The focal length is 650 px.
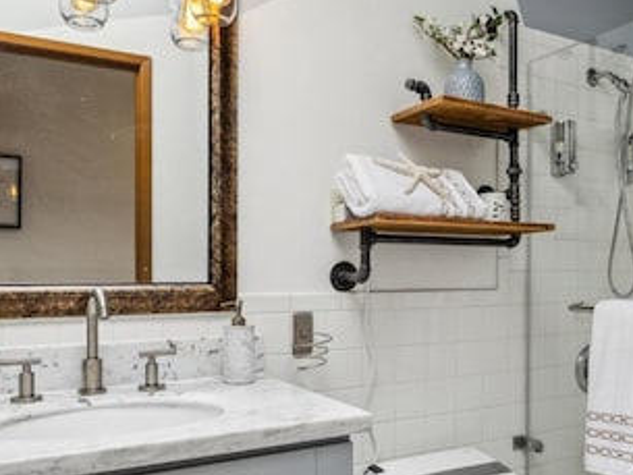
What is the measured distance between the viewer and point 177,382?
1524mm

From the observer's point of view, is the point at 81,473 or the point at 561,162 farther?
the point at 561,162

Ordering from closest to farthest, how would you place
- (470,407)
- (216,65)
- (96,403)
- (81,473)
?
(81,473) < (96,403) < (216,65) < (470,407)

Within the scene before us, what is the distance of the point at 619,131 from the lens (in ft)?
6.27

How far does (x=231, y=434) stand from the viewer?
104cm

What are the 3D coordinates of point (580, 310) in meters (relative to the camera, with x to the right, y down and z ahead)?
(0.83, 0.23, 1.93)

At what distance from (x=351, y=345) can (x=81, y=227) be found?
74 cm

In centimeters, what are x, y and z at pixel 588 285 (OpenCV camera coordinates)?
(85, 15, 193)

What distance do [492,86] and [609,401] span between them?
106 cm

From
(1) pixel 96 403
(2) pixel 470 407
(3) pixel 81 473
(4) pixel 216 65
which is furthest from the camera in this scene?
(2) pixel 470 407

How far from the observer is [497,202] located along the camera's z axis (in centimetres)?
186

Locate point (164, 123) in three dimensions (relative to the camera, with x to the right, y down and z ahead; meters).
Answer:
(-0.35, -0.26, 1.60)

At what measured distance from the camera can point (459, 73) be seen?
6.11 ft

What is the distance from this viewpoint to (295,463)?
111 centimetres

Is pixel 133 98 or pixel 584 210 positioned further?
pixel 584 210

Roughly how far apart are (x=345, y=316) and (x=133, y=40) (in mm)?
852

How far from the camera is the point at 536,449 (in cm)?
202

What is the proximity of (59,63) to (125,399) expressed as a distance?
2.44 feet

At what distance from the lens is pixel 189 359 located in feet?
5.07

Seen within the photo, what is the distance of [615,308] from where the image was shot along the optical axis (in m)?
1.78

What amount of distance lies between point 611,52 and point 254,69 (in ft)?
3.70

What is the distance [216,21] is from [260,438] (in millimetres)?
1015

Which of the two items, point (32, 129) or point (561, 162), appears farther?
point (561, 162)
